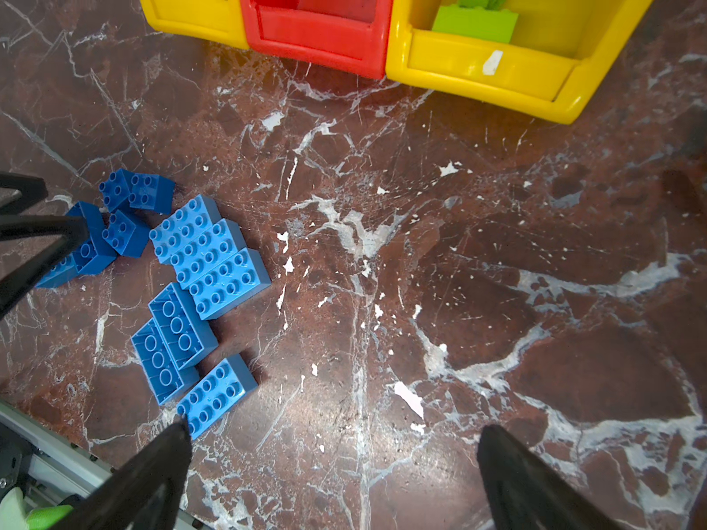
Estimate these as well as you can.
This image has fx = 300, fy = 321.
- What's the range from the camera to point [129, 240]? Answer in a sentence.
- Looking through the camera, point [129, 240] is about 27.0 centimetres away.
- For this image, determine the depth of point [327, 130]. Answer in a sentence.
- Judging by eye, point [327, 130] is 25.1 centimetres from the camera.
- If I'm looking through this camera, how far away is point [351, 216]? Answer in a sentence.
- The distance between the lens and point [351, 216] is 24.0 centimetres.
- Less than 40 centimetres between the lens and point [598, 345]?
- Yes.
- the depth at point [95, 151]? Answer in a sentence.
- The depth of point [95, 151] is 31.6 centimetres.
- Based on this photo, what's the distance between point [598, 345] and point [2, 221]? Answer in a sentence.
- Taking depth into account, point [598, 345] and point [2, 221] are 35.3 centimetres apart.
